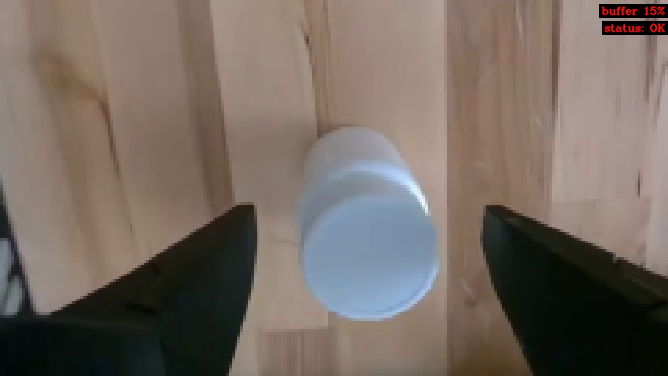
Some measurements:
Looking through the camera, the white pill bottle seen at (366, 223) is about 0.11 m away.
